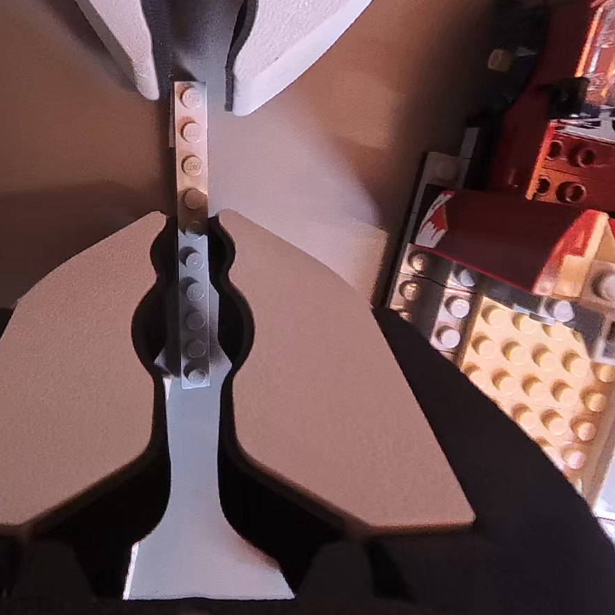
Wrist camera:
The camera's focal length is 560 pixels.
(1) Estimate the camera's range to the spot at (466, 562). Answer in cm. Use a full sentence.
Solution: The spot at (466, 562) sits 6.8 cm from the camera.
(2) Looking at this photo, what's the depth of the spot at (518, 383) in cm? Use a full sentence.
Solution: The spot at (518, 383) appears at a camera distance of 15.8 cm.
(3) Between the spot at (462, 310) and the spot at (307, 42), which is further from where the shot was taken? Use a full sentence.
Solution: Measured from the camera, the farther of the spot at (307, 42) and the spot at (462, 310) is the spot at (462, 310).
